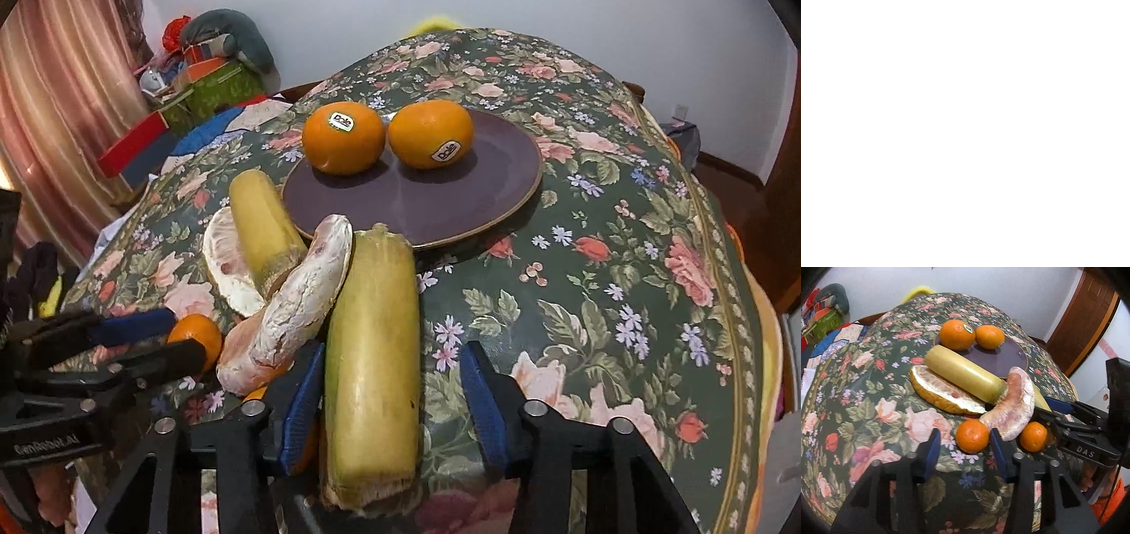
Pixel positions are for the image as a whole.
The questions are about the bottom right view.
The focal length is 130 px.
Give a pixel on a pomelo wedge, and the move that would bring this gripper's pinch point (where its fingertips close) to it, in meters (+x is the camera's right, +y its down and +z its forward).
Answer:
(1013,409), offset (0.052, -0.024, 0.002)

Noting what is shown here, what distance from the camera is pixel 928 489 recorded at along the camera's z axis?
9.1 centimetres

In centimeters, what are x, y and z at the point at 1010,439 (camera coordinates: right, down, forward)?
(4.9, 4.4, 12.7)

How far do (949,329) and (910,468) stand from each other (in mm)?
205

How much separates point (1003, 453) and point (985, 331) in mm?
219

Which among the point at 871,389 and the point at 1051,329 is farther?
the point at 1051,329

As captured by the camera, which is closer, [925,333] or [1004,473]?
[1004,473]

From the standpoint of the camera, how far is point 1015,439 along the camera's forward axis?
141 millimetres

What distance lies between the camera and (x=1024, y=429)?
0.134 meters

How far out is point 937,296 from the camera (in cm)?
42.2

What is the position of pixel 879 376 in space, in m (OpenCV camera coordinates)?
(-0.126, -0.034, 0.151)

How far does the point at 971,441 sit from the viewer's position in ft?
0.364

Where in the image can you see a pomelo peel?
(941,394)

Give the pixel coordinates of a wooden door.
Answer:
(1082, 318)

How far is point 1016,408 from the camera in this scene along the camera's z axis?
0.131 meters

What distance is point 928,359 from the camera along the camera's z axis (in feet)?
0.495

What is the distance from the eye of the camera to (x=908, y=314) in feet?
1.193

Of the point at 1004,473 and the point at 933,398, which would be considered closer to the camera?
the point at 1004,473

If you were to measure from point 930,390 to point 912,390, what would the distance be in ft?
0.104

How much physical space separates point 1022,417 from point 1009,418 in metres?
0.015
